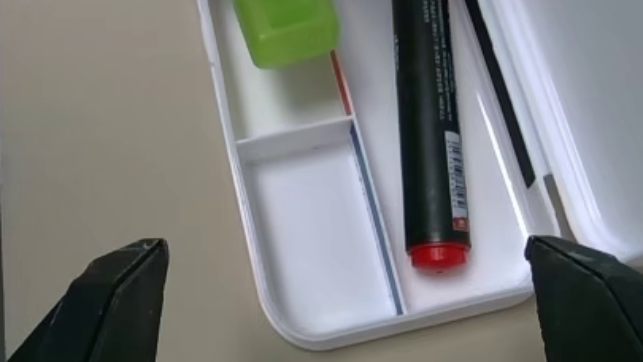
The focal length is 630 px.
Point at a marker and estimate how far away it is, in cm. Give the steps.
Position in the image: (438, 242)
Opposite edges: (398, 85), (453, 82)
Apparent span = sqrt((453 - 398)**2 + (85 - 82)**2) = 55 px
Real span ~ 1.6 cm
Distance from the camera = focal length * real span / apparent span = 630 * 1.6 / 55 = 18.3 cm
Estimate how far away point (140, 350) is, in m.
0.104
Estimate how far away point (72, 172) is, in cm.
19.6
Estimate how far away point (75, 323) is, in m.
0.089
